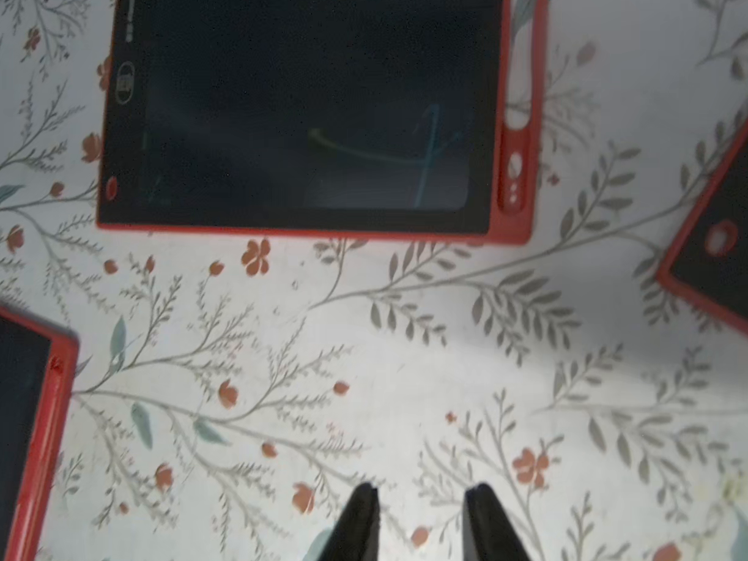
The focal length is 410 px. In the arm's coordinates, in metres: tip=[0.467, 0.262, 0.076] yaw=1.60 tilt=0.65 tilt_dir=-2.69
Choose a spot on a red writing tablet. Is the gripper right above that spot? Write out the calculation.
Red writing tablet: at (328, 49)
Where the gripper would land: (478, 440)
Offset right in the picture ≈ -0.062 m
Offset up in the picture ≈ 0.150 m
Picture right, in the arm's axes = (cos(yaw), sin(yaw)) = (cos(1.60), sin(1.60)) = (-0.029, 1.000)
Picture up, in the arm's axes = (-sin(yaw), cos(yaw)) = (-1.000, -0.029)
Move = offset right × picture right + offset up × picture up = -0.062 × (-0.029, 1.000) + 0.150 × (-1.000, -0.029) = (-0.148, -0.066) m
New position = tip + move = (0.467, 0.262) + (-0.148, -0.066) = (0.319, 0.196) m
Length of the move = √((-0.148)² + (-0.066)²) = 0.162 m
Lined up (within 0.02 m)? 0.162 ≥ 0.02, so no
